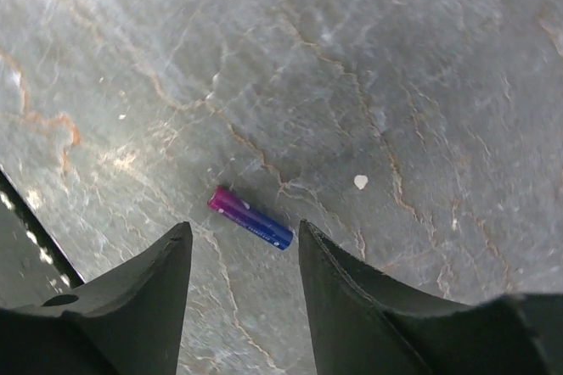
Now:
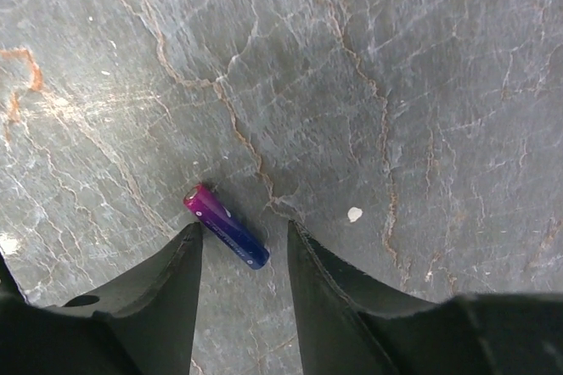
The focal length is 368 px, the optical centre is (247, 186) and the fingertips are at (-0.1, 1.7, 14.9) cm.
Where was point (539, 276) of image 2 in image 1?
out of view
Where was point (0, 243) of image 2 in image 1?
[79, 271]
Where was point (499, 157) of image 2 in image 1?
[482, 95]
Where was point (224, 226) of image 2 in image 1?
[244, 218]
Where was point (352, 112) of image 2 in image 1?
[328, 93]
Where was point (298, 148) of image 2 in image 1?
[291, 136]
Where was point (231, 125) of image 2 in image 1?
[229, 131]
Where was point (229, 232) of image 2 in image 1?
[251, 222]
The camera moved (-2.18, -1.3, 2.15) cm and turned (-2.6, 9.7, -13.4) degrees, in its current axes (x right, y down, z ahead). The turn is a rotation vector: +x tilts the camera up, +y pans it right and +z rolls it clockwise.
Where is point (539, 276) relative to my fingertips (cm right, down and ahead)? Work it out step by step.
Same point in image 1: out of view, so can't triangulate
Depth ≈ 18.0 cm
Right of the camera ≈ 14.5 cm
Down from the camera ≈ 4.5 cm
From the fingertips = (right, down, depth) − fingertips = (14.5, 4.5, 18.0) − (-0.1, 1.7, 14.9) = (14.6, 2.8, 3.1) cm
Would the fingertips close on that exact spot? no
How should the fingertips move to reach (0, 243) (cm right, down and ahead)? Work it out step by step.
Same point in image 1: (79, 271)
Lens distortion: small
With the camera's turn undone = (79, 271) rotated by (2.6, -9.7, 13.4) degrees = (-17, 209)
Disparity in y = 209 − 243 = -34 px
Pixels from centre = 209 − 186 = 23 px
Depth = (focal length × move down − pixels from centre × move ahead) / disparity = (368 × (-1.3) − 23 × 2.15) / (-34) = (-478.4 − 49.45) / (-34) = -527.85 / (-34) = 15.5 cm
Right of the camera = (x − centre x) × depth / focal length = (0 − 247) × 15.5 / 368 = -10.4 cm
Down from the camera = (y − centre y) × depth / focal length = (243 − 186) × 15.5 / 368 = 2.4 cm
From the fingertips = (right, down, depth) − fingertips = (-10.4, 2.4, 15.5) − (-0.1, 1.7, 14.9) = (-10.3, 0.7, 0.6) cm
Would the fingertips close on that exact spot? no
